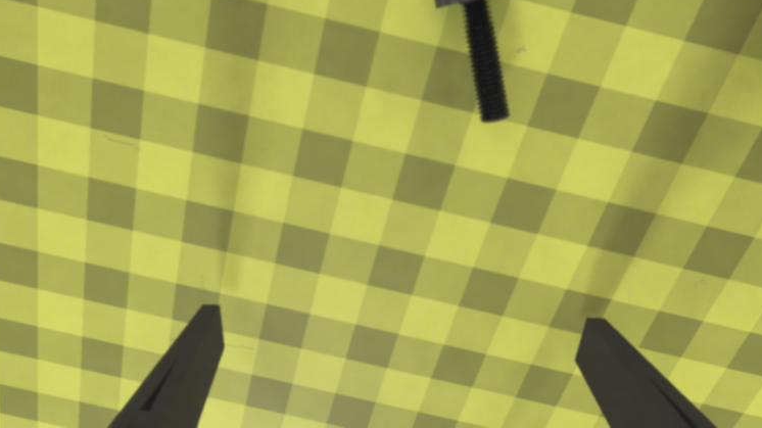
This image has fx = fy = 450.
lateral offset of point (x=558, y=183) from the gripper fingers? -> right by 1.2in
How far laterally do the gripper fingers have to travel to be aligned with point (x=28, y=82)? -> left by 2.8in
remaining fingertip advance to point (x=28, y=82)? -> 0.4in
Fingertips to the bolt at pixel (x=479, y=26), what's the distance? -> 2.4in
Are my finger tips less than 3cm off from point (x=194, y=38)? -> no
